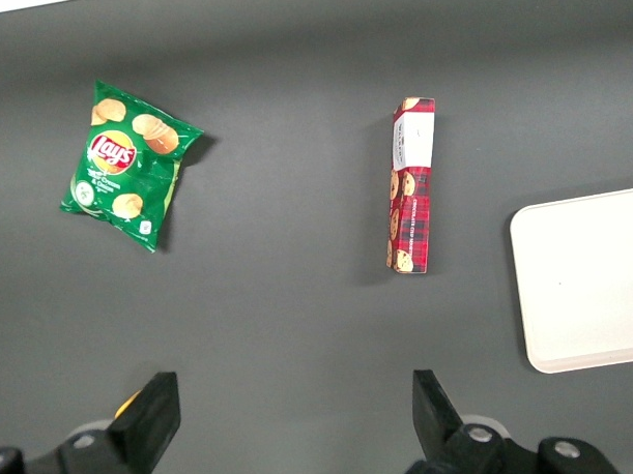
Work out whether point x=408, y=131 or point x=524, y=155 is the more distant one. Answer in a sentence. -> Point x=524, y=155 is further.
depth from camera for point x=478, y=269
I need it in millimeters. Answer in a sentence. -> Point x=478, y=269 sits about 620 millimetres away.
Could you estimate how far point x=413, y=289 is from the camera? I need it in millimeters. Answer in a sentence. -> I'd estimate 624 millimetres.
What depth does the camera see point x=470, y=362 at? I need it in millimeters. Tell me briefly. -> Depth: 624 millimetres.
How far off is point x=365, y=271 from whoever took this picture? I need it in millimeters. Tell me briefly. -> Maybe 626 millimetres.
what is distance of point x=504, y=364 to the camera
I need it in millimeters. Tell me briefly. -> Somewhere near 621 millimetres.
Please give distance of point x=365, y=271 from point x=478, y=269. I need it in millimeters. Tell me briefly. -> 176 millimetres
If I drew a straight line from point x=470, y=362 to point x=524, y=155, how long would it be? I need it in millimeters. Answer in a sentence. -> I'd say 331 millimetres.
